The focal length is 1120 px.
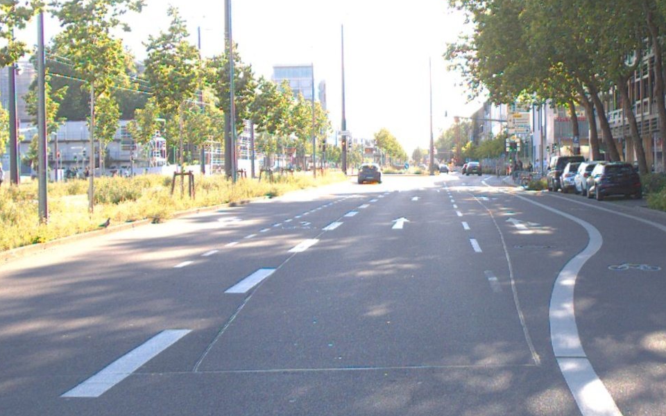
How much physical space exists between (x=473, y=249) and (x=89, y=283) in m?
7.52

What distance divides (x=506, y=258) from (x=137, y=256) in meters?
6.24

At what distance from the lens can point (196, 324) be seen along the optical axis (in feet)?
36.5

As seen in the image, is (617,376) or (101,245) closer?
(617,376)

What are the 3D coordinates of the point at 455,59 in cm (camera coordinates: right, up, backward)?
(869, 1002, -7870)

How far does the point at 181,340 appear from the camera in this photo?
1021 centimetres

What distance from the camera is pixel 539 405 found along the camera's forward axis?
720 centimetres

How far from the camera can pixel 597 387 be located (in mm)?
7782

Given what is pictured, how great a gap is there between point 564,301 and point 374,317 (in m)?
2.56

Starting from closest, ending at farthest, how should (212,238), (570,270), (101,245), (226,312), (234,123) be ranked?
1. (226,312)
2. (570,270)
3. (101,245)
4. (212,238)
5. (234,123)

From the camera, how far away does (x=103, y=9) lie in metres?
26.5

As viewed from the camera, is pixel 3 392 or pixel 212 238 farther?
pixel 212 238

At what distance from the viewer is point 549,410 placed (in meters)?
7.12

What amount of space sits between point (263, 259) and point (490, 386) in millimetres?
10665

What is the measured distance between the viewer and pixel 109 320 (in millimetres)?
11502

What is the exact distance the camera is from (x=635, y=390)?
7625 millimetres

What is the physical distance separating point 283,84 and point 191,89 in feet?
104

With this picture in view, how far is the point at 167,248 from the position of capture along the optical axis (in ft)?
67.6

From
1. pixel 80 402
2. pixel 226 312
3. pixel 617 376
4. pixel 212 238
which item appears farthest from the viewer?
pixel 212 238

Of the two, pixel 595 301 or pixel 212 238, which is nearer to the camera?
pixel 595 301

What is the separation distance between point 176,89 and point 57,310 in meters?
23.7

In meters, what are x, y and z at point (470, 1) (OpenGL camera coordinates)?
(8.58, 12.37, -69.33)

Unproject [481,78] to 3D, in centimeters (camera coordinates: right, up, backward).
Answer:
(887, 742, -6639)
